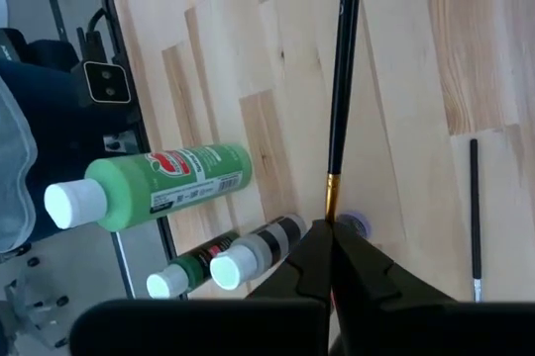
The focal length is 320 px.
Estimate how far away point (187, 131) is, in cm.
34.9
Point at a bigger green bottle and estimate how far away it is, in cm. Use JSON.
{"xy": [134, 188], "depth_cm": 20.6}
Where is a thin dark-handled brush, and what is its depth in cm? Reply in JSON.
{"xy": [338, 128], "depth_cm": 9.8}
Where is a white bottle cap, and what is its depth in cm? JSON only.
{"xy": [74, 198], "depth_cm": 18.4}
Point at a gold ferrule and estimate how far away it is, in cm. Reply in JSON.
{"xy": [334, 177], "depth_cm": 10.4}
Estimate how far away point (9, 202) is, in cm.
63.5
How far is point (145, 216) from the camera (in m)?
0.217
